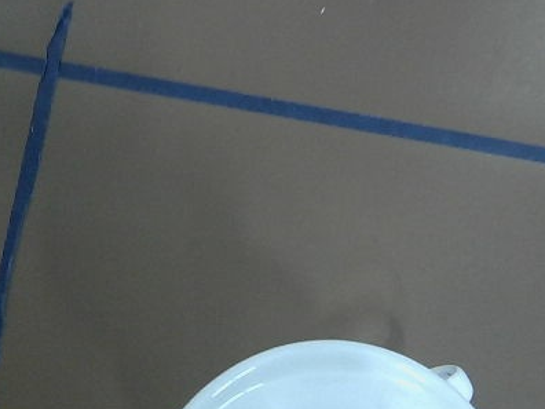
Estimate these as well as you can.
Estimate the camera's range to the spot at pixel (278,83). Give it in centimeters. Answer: ~37.9 cm
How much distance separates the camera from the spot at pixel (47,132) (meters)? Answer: ~0.373 m
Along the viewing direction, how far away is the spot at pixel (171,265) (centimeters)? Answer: ~36.3 cm
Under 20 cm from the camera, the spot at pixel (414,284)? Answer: nope
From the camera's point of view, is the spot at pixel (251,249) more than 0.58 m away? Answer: nope
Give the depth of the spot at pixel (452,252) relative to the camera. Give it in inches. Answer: ~14.4 in
